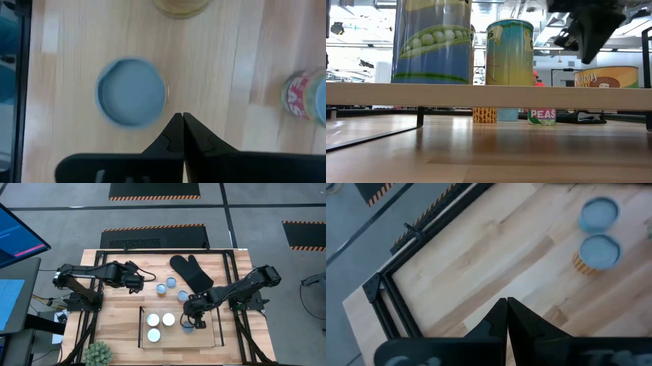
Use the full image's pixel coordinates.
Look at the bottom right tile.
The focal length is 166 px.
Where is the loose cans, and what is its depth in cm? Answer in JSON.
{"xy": [600, 251], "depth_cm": 28.0}
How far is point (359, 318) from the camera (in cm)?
46.4
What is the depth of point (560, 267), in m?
0.344
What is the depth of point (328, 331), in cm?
173.7
